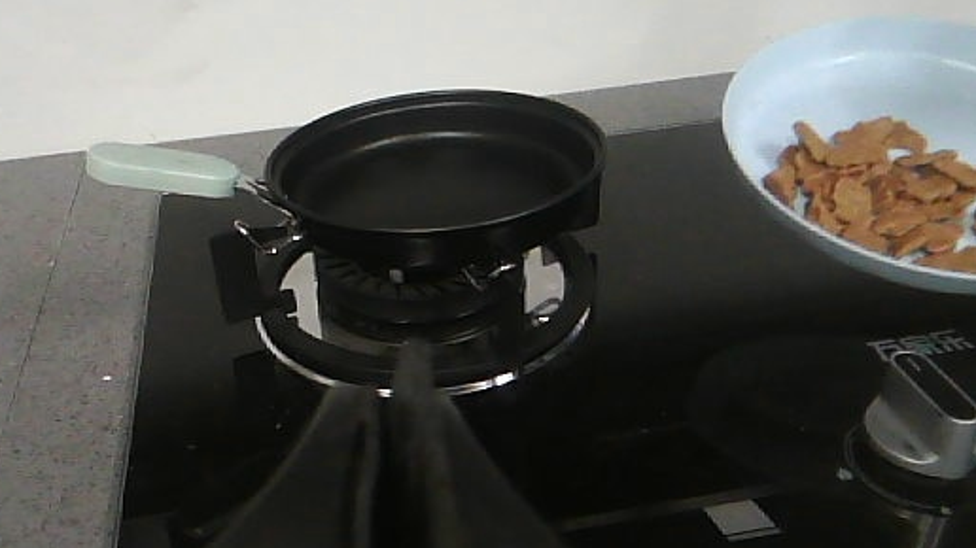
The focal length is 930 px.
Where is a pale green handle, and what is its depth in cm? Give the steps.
Pixel: (144, 167)
Endpoints: (88, 160), (238, 179)
Size in pixels = √((238 − 88)² + (179 − 160)²) = 151 px
Physical size ≈ 6.3 cm
Distance = focal length × physical size / size in pixels = 930 × 6.3 / 151 = 38.8 cm
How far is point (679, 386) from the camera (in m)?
0.420
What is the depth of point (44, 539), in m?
0.371
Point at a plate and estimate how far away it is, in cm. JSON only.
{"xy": [927, 72], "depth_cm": 46.4}
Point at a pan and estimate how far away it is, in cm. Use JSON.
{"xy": [443, 180], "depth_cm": 48.6}
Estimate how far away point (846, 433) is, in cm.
38.6
